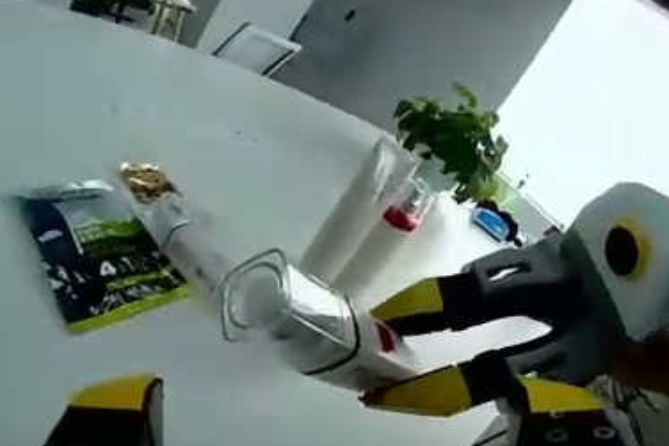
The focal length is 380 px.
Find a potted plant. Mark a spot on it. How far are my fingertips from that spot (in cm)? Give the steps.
Where the fingertips would meet: pixel (329, 360), depth ≈ 12.4 cm
Potted plant: pixel (454, 141), depth ≈ 100.7 cm
Forward = object depth - fingertip depth = 100.7 - 12.4 = 88.3 cm
Right of the fingertips ≈ 33.3 cm
Down from the fingertips ≈ -25.9 cm
Straight-line distance = √(forward² + right² + down²) = √(88.3² + 33.3² + (-25.9)²) = 97.9 cm
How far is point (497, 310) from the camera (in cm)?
18.8
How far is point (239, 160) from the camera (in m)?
0.582
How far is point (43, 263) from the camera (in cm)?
22.3
